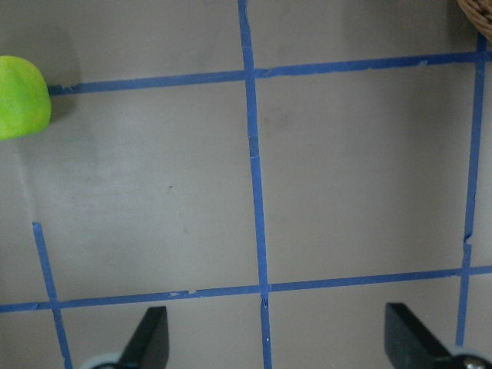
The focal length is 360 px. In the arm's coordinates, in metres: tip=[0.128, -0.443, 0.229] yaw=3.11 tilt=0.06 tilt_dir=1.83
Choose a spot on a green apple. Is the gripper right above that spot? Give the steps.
Green apple: at (24, 96)
Spot straight below the gripper: (255, 201)
Gap right in the image ~ -0.202 m
Gap up in the image ~ 0.113 m
Image right, in the arm's axes = (cos(yaw), sin(yaw)) = (cos(3.11), sin(3.11)) = (-1.000, 0.032)
Image up, in the arm's axes = (-sin(yaw), cos(yaw)) = (-0.032, -1.000)
Move = gap right * image right + gap up * image up = -0.202 * (-1.000, 0.032) + 0.113 * (-0.032, -1.000) = (0.198, -0.119) m
Target = tip + move = (0.128, -0.443) + (0.198, -0.119) = (0.326, -0.562) m
Distance to move = sqrt(0.198**2 + (-0.119)**2) = 0.231 m
Lined up (within 0.02 m)? 0.231 >= 0.02, so no
